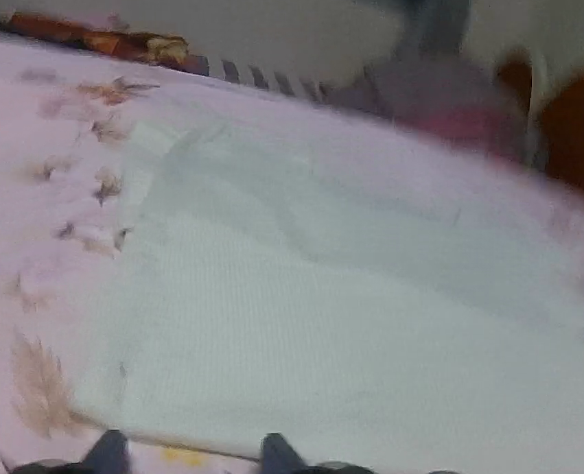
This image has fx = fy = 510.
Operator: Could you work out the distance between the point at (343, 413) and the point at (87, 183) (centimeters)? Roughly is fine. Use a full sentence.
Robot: From the point at (343, 413) to the point at (87, 183) it is 20 cm.
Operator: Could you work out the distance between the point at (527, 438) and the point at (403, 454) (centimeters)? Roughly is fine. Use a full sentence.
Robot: From the point at (527, 438) to the point at (403, 454) it is 9 cm.
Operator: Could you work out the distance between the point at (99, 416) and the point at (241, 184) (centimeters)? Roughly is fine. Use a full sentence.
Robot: From the point at (99, 416) to the point at (241, 184) it is 21 cm.
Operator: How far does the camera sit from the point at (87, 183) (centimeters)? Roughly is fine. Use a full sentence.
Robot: The depth of the point at (87, 183) is 29 cm.
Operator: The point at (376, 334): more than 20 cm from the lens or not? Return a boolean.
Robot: True
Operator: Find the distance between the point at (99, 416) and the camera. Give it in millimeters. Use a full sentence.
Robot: From the viewpoint of this photo, the point at (99, 416) is 159 mm away.
